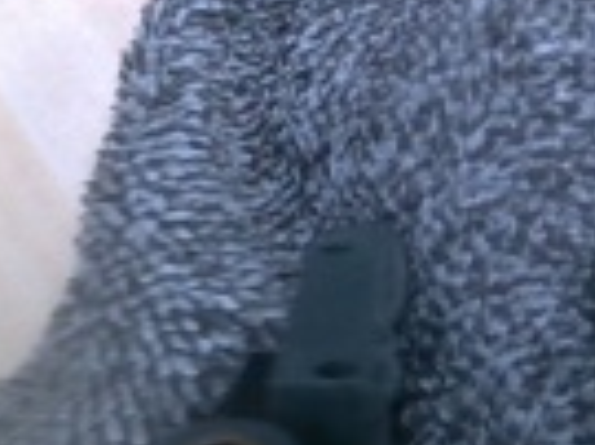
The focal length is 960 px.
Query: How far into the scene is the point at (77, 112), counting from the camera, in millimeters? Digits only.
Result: 150
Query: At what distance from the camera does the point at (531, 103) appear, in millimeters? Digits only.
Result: 114
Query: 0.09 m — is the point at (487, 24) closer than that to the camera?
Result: No.
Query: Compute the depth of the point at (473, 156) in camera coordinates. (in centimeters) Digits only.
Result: 11.1
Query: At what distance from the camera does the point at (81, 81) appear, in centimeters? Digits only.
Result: 15.3
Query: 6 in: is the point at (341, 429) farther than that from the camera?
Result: No.
